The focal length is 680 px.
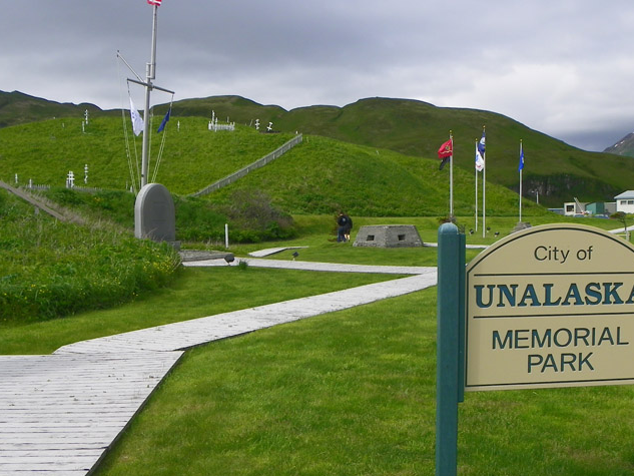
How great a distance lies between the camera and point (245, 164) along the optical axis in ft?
182

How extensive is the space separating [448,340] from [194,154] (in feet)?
187

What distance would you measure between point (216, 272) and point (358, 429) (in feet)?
39.4

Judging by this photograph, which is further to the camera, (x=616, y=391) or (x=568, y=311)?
(x=616, y=391)

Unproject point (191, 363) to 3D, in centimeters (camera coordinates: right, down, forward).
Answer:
(-137, 138, 754)

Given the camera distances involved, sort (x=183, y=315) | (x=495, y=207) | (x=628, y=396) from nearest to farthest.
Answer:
(x=628, y=396)
(x=183, y=315)
(x=495, y=207)

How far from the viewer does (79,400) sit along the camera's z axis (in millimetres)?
6143

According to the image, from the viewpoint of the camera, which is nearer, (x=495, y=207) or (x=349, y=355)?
(x=349, y=355)

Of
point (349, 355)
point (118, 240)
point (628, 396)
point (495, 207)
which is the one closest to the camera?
point (628, 396)

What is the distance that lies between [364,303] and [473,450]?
703 cm

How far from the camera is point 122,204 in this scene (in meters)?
28.9

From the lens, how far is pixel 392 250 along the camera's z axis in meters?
23.1

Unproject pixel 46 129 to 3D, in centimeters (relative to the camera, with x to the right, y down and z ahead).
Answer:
(-2601, -1041, 6700)

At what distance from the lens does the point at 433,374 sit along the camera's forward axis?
6.72m

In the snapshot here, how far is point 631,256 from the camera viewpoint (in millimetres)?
4008

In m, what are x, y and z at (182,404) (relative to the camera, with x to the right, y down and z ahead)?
(-1.16, 1.45, 5.97)

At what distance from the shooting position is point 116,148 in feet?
199

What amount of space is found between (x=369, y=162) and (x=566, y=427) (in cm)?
5340

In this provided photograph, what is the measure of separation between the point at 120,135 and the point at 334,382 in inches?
2433

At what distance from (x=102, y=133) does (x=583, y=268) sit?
66.1m

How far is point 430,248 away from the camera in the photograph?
2437 centimetres

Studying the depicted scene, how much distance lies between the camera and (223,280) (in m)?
15.3

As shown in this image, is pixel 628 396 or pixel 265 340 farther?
pixel 265 340
